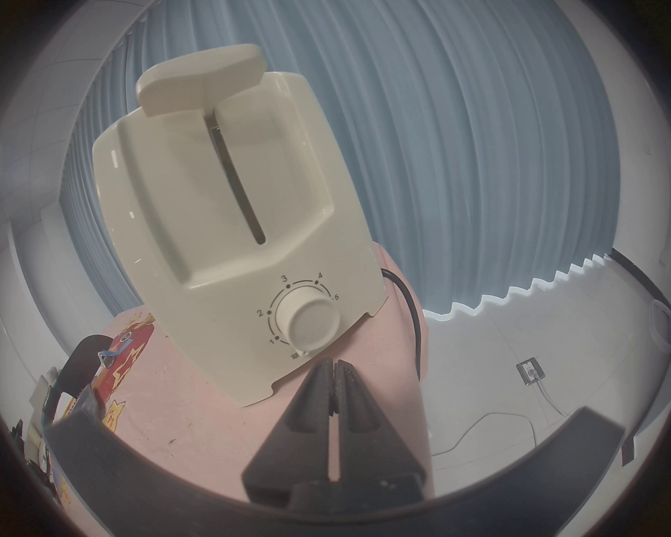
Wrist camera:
Input: How distant is point (267,387) from point (331,333)? In metres, please.
Output: about 0.050 m
Input: Length of the straight line joining point (260,289) and point (249,367)? In metres, please.
Output: about 0.042 m
Input: I'm trying to tell which is farther from the camera, point (368,281) or point (249,367).
Output: point (368,281)
Input: Guess how far point (410,402) is from the lens. In metres, please.
Output: about 0.072 m
Input: Compute the depth of point (260,289) in camera coordinates. In metres, please.
Output: about 0.074 m
Input: How far is point (410,402) located from point (368,281)? In metres, please.
Output: about 0.073 m
Input: Looking at this photo, what's the depth of point (448,337)? In metres, please.
Output: about 0.848 m
